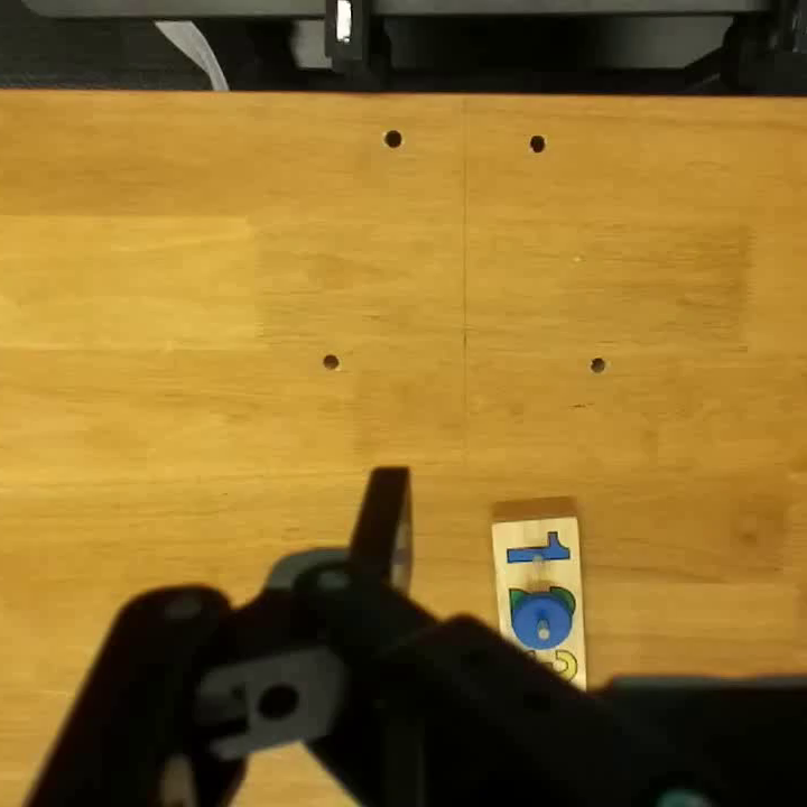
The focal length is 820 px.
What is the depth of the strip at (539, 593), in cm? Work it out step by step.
Physical span: about 5.5 cm
Opposite edges: (496, 596), (583, 591)
Apparent span = sqrt((583 - 496)^2 + (596 - 591)^2) = 87 px
Distance = focal length * physical span / apparent span = 820 * 5.5 / 87 = 51.8 cm
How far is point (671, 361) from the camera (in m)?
0.493
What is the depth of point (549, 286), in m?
0.482
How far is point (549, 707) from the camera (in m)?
0.083
